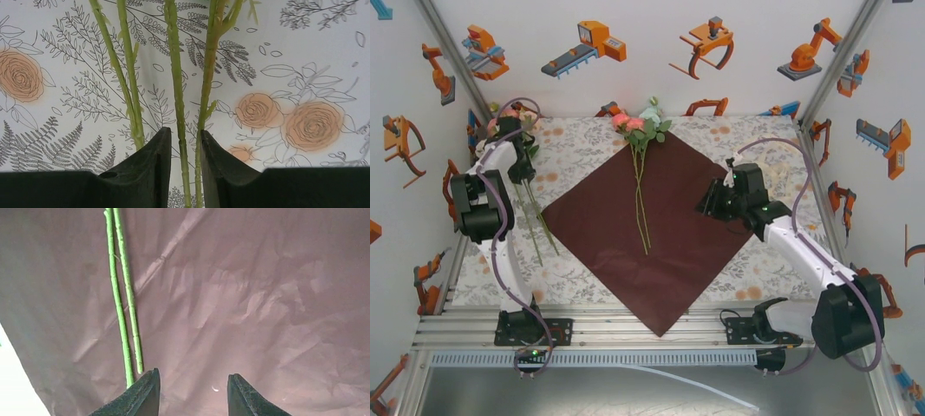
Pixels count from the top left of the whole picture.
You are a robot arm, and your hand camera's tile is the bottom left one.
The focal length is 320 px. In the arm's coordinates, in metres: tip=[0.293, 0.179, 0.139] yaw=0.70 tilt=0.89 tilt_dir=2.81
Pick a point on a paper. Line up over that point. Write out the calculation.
Paper: pixel (301, 290)
Going straight down, the gripper lands at: (280, 343)
Gap right in the picture ≈ 0.016 m
Gap up in the picture ≈ 0.042 m
Picture right, in the arm's axes = (cos(yaw), sin(yaw)) = (cos(0.70), sin(0.70)) = (0.765, 0.644)
Picture up, in the arm's axes = (-sin(yaw), cos(yaw)) = (-0.644, 0.765)
Move = gap right × picture right + gap up × picture up = 0.016 × (0.765, 0.644) + 0.042 × (-0.644, 0.765) = (-0.015, 0.042) m
Target = tip + move = (0.293, 0.179) + (-0.015, 0.042) = (0.278, 0.221) m
Distance to move = √((-0.015)² + 0.042²) = 0.045 m
Lined up before the move (within 0.02 m)? 0.045 ≥ 0.02, so no
